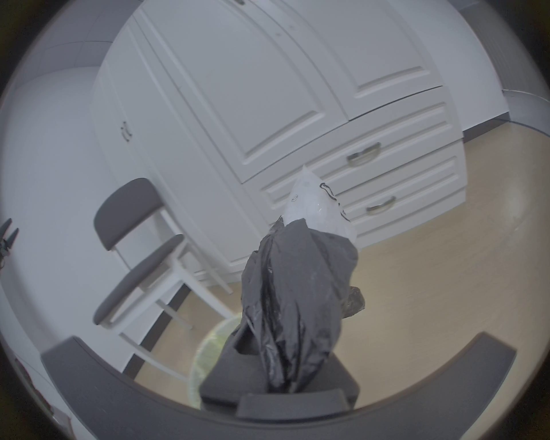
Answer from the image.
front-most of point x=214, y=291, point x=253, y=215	Point x=253, y=215
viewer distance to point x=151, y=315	74 cm
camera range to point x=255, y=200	54 cm
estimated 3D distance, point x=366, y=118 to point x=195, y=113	55 cm
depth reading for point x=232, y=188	53 cm
